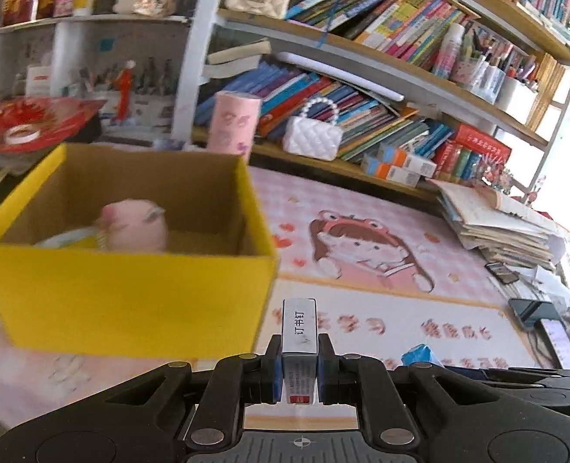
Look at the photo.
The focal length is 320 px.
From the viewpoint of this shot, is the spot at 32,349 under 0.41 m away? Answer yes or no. Yes.
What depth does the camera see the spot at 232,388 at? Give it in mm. 75 mm.
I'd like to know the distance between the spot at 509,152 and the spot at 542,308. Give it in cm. 53.8 cm.
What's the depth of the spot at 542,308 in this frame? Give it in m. 0.463 m.
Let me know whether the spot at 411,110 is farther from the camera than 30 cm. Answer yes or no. Yes.
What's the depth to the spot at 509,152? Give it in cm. 78.7 cm.
